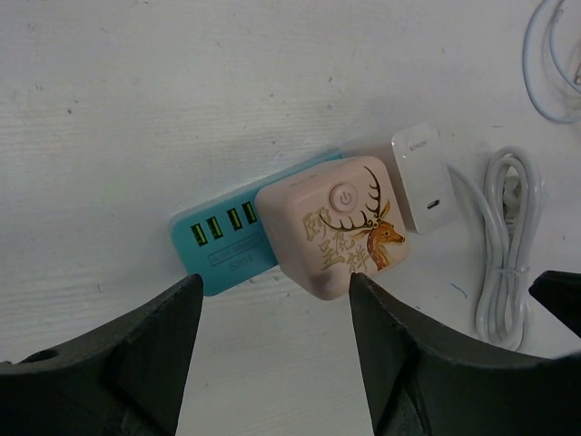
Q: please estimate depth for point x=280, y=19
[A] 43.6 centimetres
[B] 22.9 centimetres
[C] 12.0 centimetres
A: B
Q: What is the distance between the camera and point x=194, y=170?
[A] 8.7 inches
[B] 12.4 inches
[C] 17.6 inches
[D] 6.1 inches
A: A
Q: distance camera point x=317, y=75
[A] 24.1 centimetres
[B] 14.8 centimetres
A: A
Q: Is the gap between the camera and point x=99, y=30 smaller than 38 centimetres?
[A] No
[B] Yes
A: B
